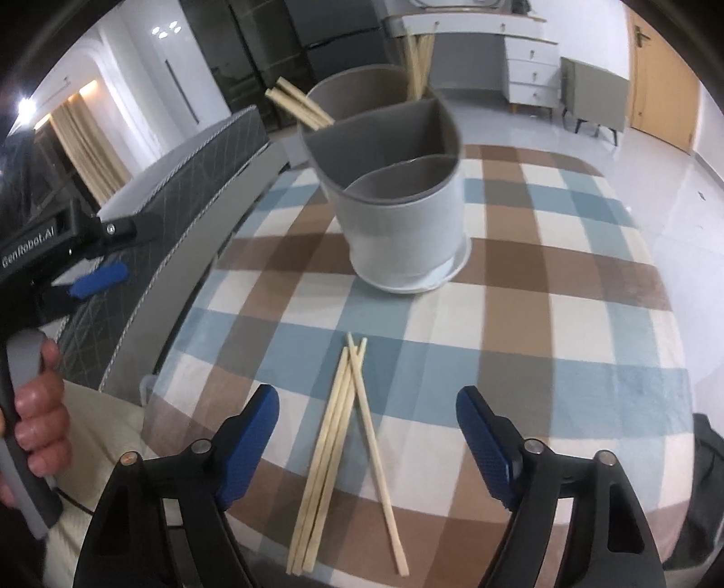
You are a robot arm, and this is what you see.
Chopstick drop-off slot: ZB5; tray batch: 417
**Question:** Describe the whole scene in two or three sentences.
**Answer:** A table with a brown, blue and white checked cloth has a few chopsticks lying on it and a pale holder with more sticks standing inside. Dark gripper jaws reach in from the bottom edge, and a hand holds another gripper on the left. Behind the table are a grey padded piece of furniture, a white unit with drawers and a wooden door.

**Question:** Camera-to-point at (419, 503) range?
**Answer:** about 0.155 m

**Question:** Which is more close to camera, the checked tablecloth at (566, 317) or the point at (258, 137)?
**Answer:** the checked tablecloth at (566, 317)

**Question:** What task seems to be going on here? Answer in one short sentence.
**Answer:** Someone seems to be using hand-held grippers to sort chopsticks into a holder.

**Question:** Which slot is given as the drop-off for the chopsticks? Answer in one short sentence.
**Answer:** The chopstick drop-off slot is ZB5.

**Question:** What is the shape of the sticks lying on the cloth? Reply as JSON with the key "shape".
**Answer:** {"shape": "long, thin and straight"}

